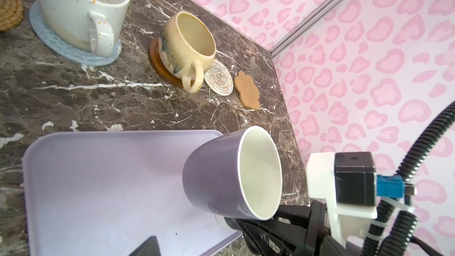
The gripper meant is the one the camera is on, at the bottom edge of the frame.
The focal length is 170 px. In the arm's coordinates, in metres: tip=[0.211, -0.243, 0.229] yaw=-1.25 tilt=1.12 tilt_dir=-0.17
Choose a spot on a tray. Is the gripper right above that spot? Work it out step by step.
Tray: at (106, 197)
Where the gripper would land: (126, 243)
Offset right in the picture ~ -0.037 m
Offset up in the picture ~ 0.052 m
Picture right, in the arm's axes = (cos(yaw), sin(yaw)) = (cos(-1.25), sin(-1.25)) = (0.315, -0.949)
Picture up, in the arm's axes = (-sin(yaw), cos(yaw)) = (0.949, 0.315)
Move = offset right * picture right + offset up * picture up = -0.037 * (0.315, -0.949) + 0.052 * (0.949, 0.315) = (0.038, 0.051) m
Target = tip + move = (0.211, -0.243) + (0.038, 0.051) = (0.249, -0.192) m
Length of the move = sqrt(0.038**2 + 0.051**2) = 0.064 m
Lined up (within 0.02 m)? 0.064 >= 0.02, so no
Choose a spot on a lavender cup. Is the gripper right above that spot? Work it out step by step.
Lavender cup: at (232, 175)
Where the gripper would land: (126, 243)
Offset right in the picture ~ 0.022 m
Offset up in the picture ~ 0.050 m
Picture right, in the arm's axes = (cos(yaw), sin(yaw)) = (cos(-1.25), sin(-1.25)) = (0.315, -0.949)
Picture up, in the arm's axes = (-sin(yaw), cos(yaw)) = (0.949, 0.315)
Move = offset right * picture right + offset up * picture up = 0.022 * (0.315, -0.949) + 0.050 * (0.949, 0.315) = (0.054, -0.005) m
Target = tip + move = (0.211, -0.243) + (0.054, -0.005) = (0.265, -0.248) m
Length of the move = sqrt(0.054**2 + (-0.005)**2) = 0.054 m
Lined up (within 0.02 m)? 0.054 >= 0.02, so no
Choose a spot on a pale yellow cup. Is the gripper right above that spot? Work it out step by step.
Pale yellow cup: at (177, 45)
Where the gripper would land: (126, 243)
Offset right in the picture ~ -0.013 m (measured in the arm's xy plane; from this camera angle, the point appears right of the landing spot)
Offset up in the picture ~ 0.281 m
Picture right, in the arm's axes = (cos(yaw), sin(yaw)) = (cos(-1.25), sin(-1.25)) = (0.315, -0.949)
Picture up, in the arm's axes = (-sin(yaw), cos(yaw)) = (0.949, 0.315)
Move = offset right * picture right + offset up * picture up = -0.013 * (0.315, -0.949) + 0.281 * (0.949, 0.315) = (0.263, 0.101) m
Target = tip + move = (0.211, -0.243) + (0.263, 0.101) = (0.474, -0.142) m
Length of the move = sqrt(0.263**2 + 0.101**2) = 0.282 m
Lined up (within 0.02 m)? 0.282 >= 0.02, so no
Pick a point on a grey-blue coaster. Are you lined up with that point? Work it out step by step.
Grey-blue coaster: at (67, 49)
Where the gripper would land: (126, 243)
Offset right in the picture ~ -0.135 m
Offset up in the picture ~ 0.237 m
Picture right, in the arm's axes = (cos(yaw), sin(yaw)) = (cos(-1.25), sin(-1.25)) = (0.315, -0.949)
Picture up, in the arm's axes = (-sin(yaw), cos(yaw)) = (0.949, 0.315)
Move = offset right * picture right + offset up * picture up = -0.135 * (0.315, -0.949) + 0.237 * (0.949, 0.315) = (0.182, 0.203) m
Target = tip + move = (0.211, -0.243) + (0.182, 0.203) = (0.393, -0.040) m
Length of the move = sqrt(0.182**2 + 0.203**2) = 0.273 m
Lined up (within 0.02 m)? 0.273 >= 0.02, so no
